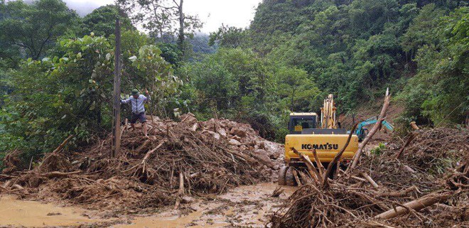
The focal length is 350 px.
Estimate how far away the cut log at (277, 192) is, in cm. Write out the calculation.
Opposite edges: (281, 187), (272, 197)
Actual size ~ 31.3 cm
Size in pixels = sqrt((281 - 272)**2 + (197 - 187)**2) = 13 px
Depth = focal length * actual size / size in pixels = 350 * 31.3 / 13 = 842.7 cm
